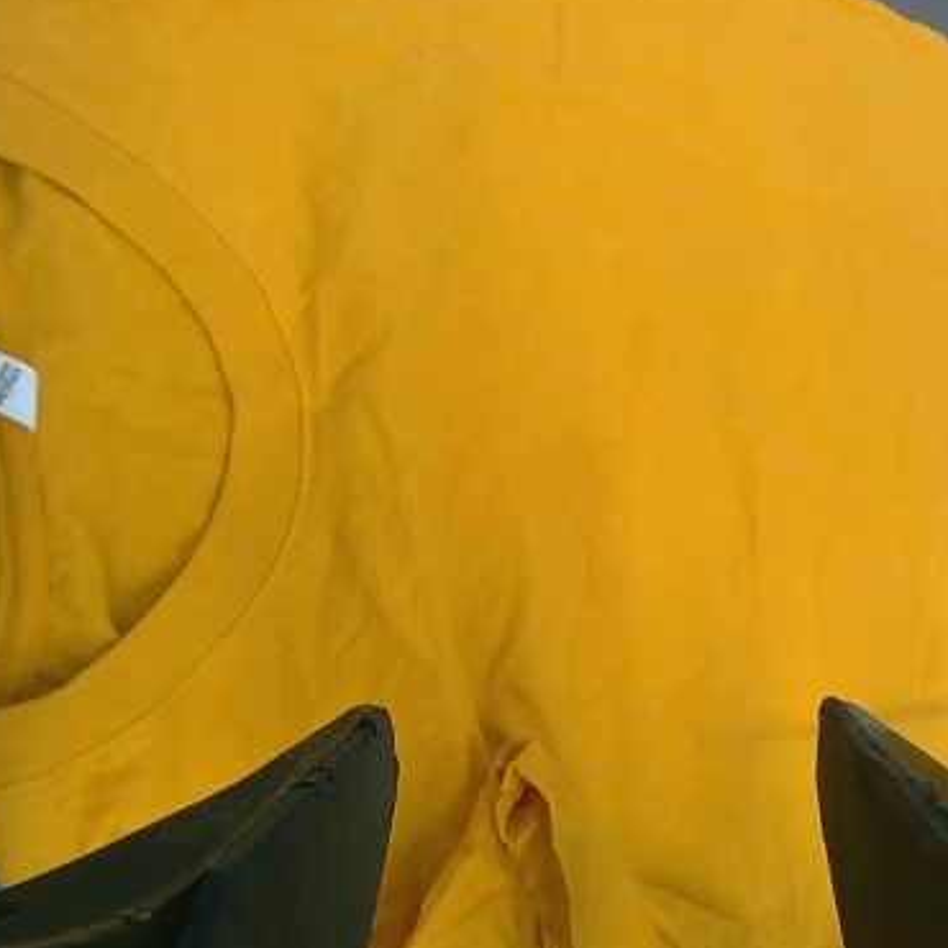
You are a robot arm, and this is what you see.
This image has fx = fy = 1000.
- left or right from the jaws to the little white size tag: left
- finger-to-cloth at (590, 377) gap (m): 0.23
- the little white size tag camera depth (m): 0.25
